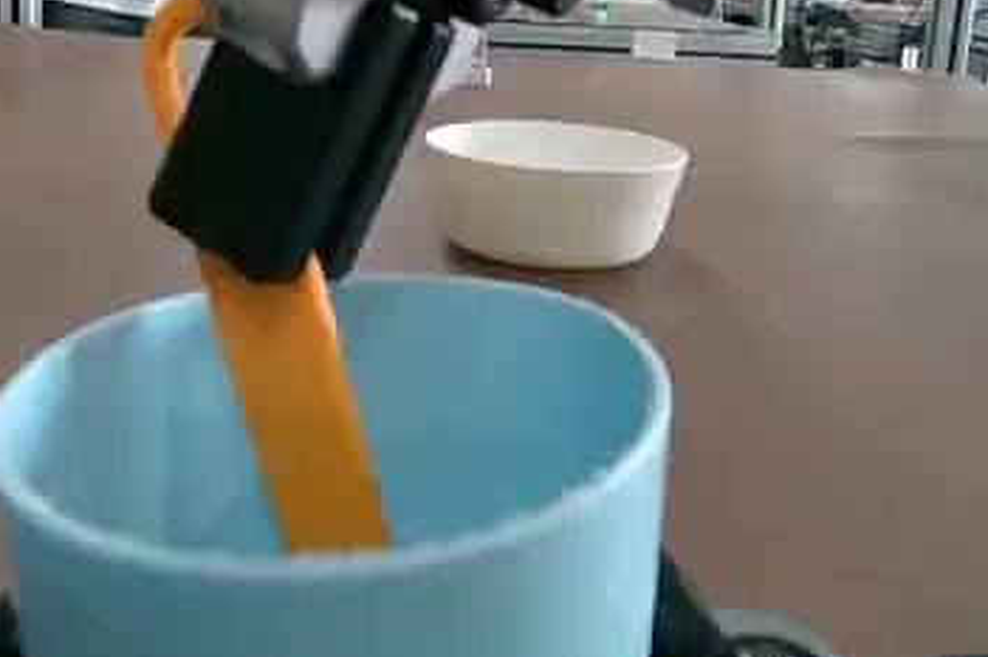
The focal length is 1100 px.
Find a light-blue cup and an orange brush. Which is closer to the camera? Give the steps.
Light-blue cup: pixel (340, 607), depth: about 8.6 cm
Orange brush: pixel (289, 396), depth: about 13.8 cm
Compare the depths: 8.6 < 13.8
Closer: light-blue cup
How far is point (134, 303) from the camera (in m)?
0.400
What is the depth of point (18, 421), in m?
0.112
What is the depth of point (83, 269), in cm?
43.6
